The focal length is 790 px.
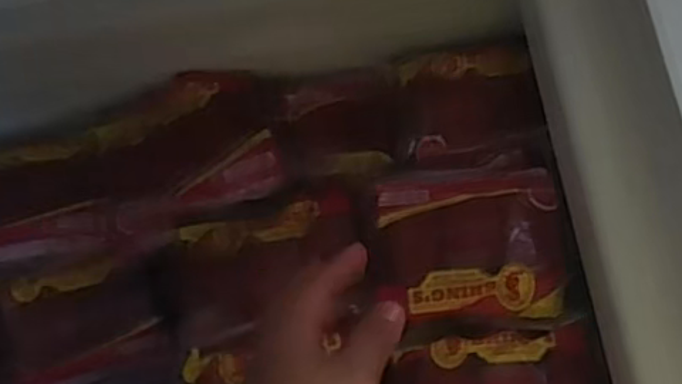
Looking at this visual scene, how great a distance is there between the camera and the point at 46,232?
1.968ft

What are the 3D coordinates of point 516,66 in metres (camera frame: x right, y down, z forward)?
(0.121, -0.086, 0.540)

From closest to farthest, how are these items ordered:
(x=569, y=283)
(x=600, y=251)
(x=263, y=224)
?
(x=600, y=251) → (x=569, y=283) → (x=263, y=224)

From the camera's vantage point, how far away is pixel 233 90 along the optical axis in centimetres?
57.8

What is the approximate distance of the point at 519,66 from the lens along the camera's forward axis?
538 mm

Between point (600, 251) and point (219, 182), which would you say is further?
point (219, 182)

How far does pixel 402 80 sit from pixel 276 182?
0.114 metres

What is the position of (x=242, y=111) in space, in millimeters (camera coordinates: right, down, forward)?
(-65, -54, 570)

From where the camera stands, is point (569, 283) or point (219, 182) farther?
point (219, 182)

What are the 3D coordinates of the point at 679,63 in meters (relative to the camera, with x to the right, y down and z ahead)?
(0.170, -0.065, 0.384)

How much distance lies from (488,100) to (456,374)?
0.636 ft

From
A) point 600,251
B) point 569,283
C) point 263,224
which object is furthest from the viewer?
point 263,224

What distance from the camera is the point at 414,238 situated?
0.494m

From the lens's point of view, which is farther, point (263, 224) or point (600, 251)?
point (263, 224)

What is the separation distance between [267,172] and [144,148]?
3.75 inches

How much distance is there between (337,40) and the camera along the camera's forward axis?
2.195 feet

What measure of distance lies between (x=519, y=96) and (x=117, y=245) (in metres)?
0.292

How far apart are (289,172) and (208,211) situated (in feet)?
0.195

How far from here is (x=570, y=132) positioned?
45.5 cm

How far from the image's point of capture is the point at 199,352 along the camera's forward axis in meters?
0.514

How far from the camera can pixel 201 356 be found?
1.687ft

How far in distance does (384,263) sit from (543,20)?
18.0cm

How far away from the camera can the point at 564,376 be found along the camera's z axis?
447 millimetres
